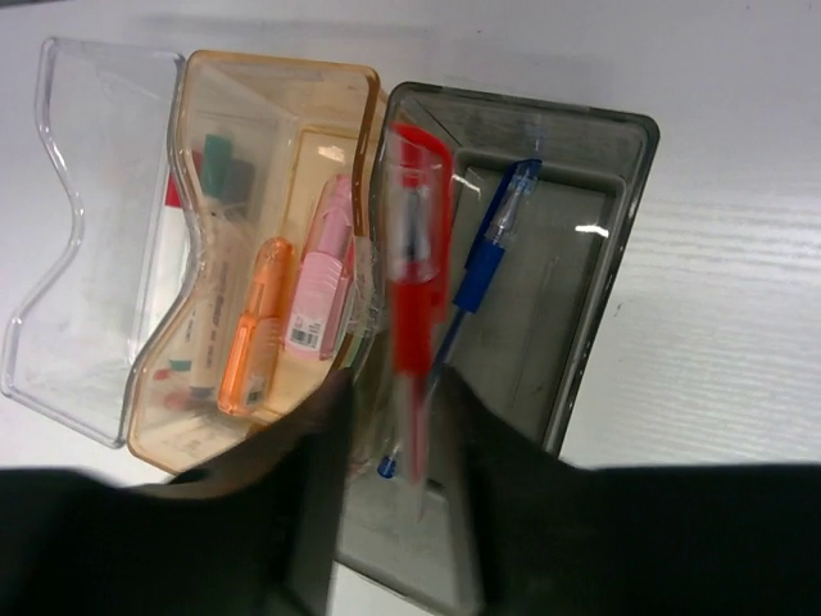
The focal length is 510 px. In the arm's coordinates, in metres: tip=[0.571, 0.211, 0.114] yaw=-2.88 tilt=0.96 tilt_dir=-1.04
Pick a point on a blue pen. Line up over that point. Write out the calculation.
Blue pen: pixel (494, 244)
Going straight down, the gripper lands at: (464, 361)
Offset right in the picture ≈ 0.017 m
Offset up in the picture ≈ 0.047 m
Picture right, in the arm's axes = (cos(yaw), sin(yaw)) = (cos(-2.88), sin(-2.88)) = (-0.966, -0.259)
Picture up, in the arm's axes = (-sin(yaw), cos(yaw)) = (0.259, -0.966)
Move = offset right · picture right + offset up · picture up = 0.017 · (-0.966, -0.259) + 0.047 · (0.259, -0.966) = (-0.004, -0.050) m
New position = tip + move = (0.571, 0.211) + (-0.004, -0.050) = (0.567, 0.161) m
Distance to move = √((-0.004)² + (-0.050)²) = 0.050 m
Lined up before the move (within 0.02 m)? 0.050 ≥ 0.02, so no
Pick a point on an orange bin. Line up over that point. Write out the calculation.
Orange bin: pixel (257, 58)
Going straight down, the gripper lands at: (464, 361)
Offset right in the picture ≈ -0.053 m
Offset up in the picture ≈ 0.109 m
Picture right, in the arm's axes = (cos(yaw), sin(yaw)) = (cos(-2.88), sin(-2.88)) = (-0.966, -0.259)
Picture up, in the arm's axes = (-sin(yaw), cos(yaw)) = (0.259, -0.966)
Move = offset right · picture right + offset up · picture up = -0.053 · (-0.966, -0.259) + 0.109 · (0.259, -0.966) = (0.079, -0.092) m
New position = tip + move = (0.571, 0.211) + (0.079, -0.092) = (0.650, 0.119) m
Distance to move = √(0.079² + (-0.092)²) = 0.121 m
Lined up before the move (within 0.02 m)? 0.121 ≥ 0.02, so no
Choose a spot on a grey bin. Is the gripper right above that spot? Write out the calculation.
Grey bin: pixel (545, 295)
Going straight down, the gripper lands at: (464, 361)
Offset right in the picture ≈ 0.035 m
Offset up in the picture ≈ 0.027 m
Picture right, in the arm's axes = (cos(yaw), sin(yaw)) = (cos(-2.88), sin(-2.88)) = (-0.966, -0.259)
Picture up, in the arm's axes = (-sin(yaw), cos(yaw)) = (0.259, -0.966)
Move = offset right · picture right + offset up · picture up = 0.035 · (-0.966, -0.259) + 0.027 · (0.259, -0.966) = (-0.027, -0.035) m
New position = tip + move = (0.571, 0.211) + (-0.027, -0.035) = (0.544, 0.176) m
Distance to move = √((-0.027)² + (-0.035)²) = 0.044 m
Lined up (within 0.02 m)? 0.044 ≥ 0.02, so no
